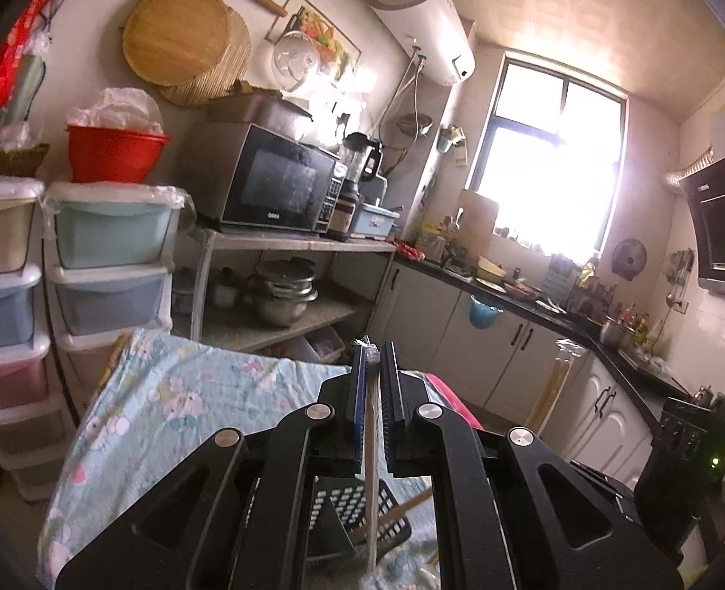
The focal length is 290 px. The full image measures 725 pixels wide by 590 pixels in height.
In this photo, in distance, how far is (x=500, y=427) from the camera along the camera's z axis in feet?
4.660

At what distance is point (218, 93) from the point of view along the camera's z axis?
70.3 cm

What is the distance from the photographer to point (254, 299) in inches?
40.30

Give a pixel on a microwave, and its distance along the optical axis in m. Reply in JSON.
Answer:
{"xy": [273, 177], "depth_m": 0.718}

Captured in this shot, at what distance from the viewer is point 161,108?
1.931ft

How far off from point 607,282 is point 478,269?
0.978 metres

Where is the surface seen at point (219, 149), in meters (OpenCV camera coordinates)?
(-0.369, -0.369, 0.620)

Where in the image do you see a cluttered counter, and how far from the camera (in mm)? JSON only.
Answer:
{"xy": [534, 306], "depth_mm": 1456}

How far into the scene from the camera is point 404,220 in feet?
6.030

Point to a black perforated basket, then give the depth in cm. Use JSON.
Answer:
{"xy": [353, 510], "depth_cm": 27.6}

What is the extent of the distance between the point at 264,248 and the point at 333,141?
0.870 metres

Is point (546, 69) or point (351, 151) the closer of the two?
point (351, 151)

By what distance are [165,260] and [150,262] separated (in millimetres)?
42

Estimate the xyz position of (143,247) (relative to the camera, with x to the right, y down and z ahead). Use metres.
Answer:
(-0.481, -0.100, 0.505)

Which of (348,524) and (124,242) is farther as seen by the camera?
(124,242)

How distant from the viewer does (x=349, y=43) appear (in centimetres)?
105.3

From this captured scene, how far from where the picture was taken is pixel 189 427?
1.190ft

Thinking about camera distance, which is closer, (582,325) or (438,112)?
(582,325)

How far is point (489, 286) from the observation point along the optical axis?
4.823 ft

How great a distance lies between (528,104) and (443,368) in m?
2.087
